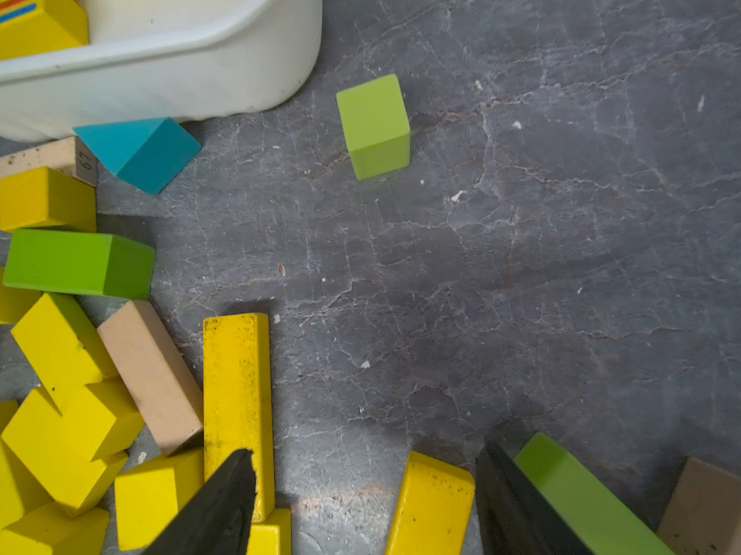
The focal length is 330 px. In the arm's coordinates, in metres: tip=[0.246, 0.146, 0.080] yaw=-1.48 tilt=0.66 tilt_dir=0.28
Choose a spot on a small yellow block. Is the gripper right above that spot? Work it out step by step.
Small yellow block: pixel (47, 551)
Spot straight below the gripper: (383, 422)
Error right in the image ~ -0.148 m
Error up in the image ~ -0.052 m
Image right, in the arm's axes = (cos(yaw), sin(yaw)) = (cos(-1.48), sin(-1.48)) = (0.091, -0.996)
Image up, in the arm's axes = (-sin(yaw), cos(yaw)) = (0.996, 0.091)
Move = error right * image right + error up * image up = -0.148 * (0.091, -0.996) + (-0.052) * (0.996, 0.091) = (-0.065, 0.143) m
Target = tip + move = (0.246, 0.146) + (-0.065, 0.143) = (0.181, 0.289) m
Distance to move = sqrt((-0.065)**2 + 0.143**2) = 0.157 m
Lined up (within 0.02 m)? 0.157 >= 0.02, so no
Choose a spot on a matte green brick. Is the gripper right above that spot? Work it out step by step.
Matte green brick: pixel (373, 115)
Spot straight below the gripper: (383, 422)
Error right in the image ~ -0.001 m
Error up in the image ~ 0.134 m
Image right, in the arm's axes = (cos(yaw), sin(yaw)) = (cos(-1.48), sin(-1.48)) = (0.091, -0.996)
Image up, in the arm's axes = (-sin(yaw), cos(yaw)) = (0.996, 0.091)
Move = error right * image right + error up * image up = -0.001 * (0.091, -0.996) + 0.134 * (0.996, 0.091) = (0.133, 0.013) m
Target = tip + move = (0.246, 0.146) + (0.133, 0.013) = (0.379, 0.159) m
Distance to move = sqrt(0.133**2 + 0.013**2) = 0.134 m
Lined up (within 0.02 m)? 0.134 >= 0.02, so no
